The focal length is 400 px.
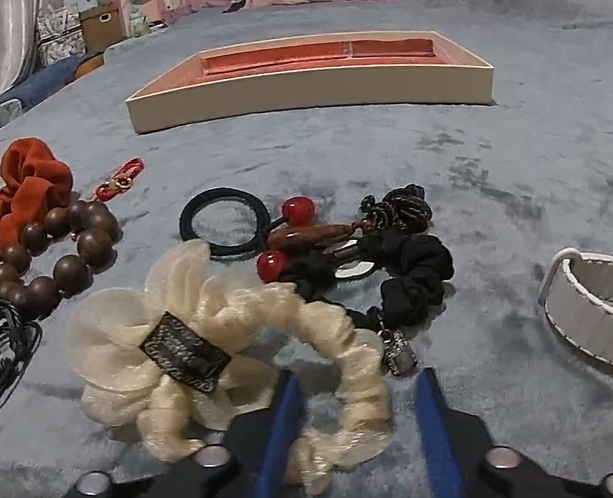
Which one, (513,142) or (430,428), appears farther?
(513,142)

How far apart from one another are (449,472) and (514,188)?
18.8 cm

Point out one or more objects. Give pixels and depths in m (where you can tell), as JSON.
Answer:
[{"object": "cream scrunchie", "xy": [236, 344], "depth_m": 0.115}, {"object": "black hair tie", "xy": [223, 223]}, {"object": "black scrunchie", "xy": [406, 265], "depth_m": 0.156}]

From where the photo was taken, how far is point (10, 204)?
24.5 centimetres

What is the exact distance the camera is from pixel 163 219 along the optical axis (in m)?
0.222

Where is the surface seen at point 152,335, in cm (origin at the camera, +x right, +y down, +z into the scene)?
(-4.5, 2.4, 10.9)

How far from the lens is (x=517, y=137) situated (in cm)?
26.3

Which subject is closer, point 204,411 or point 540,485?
point 540,485

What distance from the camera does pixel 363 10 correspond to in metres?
0.967

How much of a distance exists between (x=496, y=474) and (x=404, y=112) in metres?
0.292

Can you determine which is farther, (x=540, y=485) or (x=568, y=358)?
(x=568, y=358)

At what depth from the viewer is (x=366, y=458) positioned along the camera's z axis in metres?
0.101

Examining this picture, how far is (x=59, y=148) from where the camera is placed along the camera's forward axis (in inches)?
15.26

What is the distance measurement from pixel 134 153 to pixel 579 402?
1.141 ft

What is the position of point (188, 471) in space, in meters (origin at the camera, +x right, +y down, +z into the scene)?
(-0.025, 0.044, 0.070)

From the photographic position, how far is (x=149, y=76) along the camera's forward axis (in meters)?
0.613

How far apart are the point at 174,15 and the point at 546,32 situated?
191.6 cm

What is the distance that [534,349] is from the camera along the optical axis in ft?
0.416
